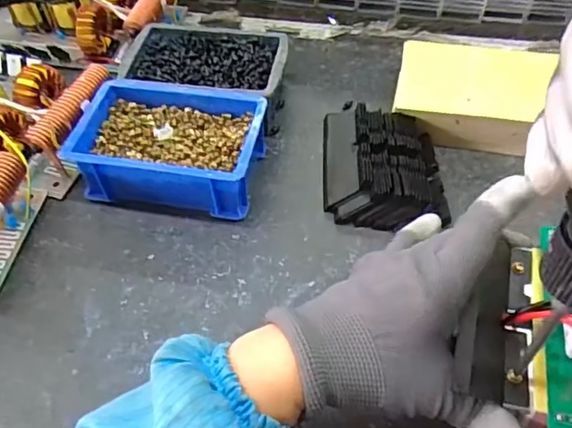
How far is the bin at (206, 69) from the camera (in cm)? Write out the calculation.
Endpoints: (117, 70), (282, 86)
Actual size: about 16.2 cm
Size in pixels = sqrt((282 - 117)^2 + (86 - 70)^2) = 166 px
Focal length: about 550 px
Depth = focal length * actual size / size in pixels = 550 * 16.2 / 166 = 53.7 cm
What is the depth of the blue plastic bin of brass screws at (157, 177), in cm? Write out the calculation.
Endpoints: (73, 128), (264, 155)
Actual size: about 16.5 cm
Size in pixels = sqrt((264 - 73)^2 + (155 - 128)^2) = 193 px
Depth = focal length * actual size / size in pixels = 550 * 16.5 / 193 = 47.0 cm
